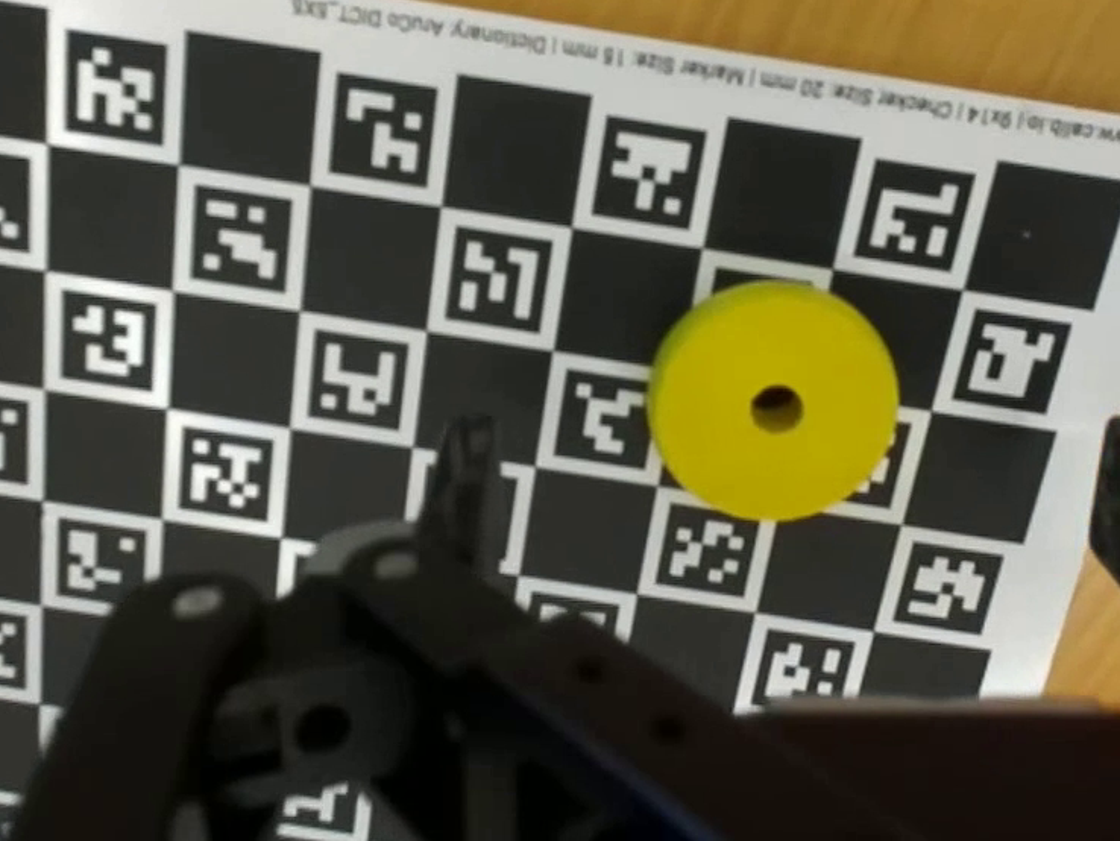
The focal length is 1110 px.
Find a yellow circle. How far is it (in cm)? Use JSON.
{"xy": [774, 383], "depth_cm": 16.2}
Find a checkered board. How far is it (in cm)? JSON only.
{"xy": [106, 228], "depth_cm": 17.0}
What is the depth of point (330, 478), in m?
0.180
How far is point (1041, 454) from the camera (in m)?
0.174
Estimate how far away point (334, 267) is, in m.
0.170
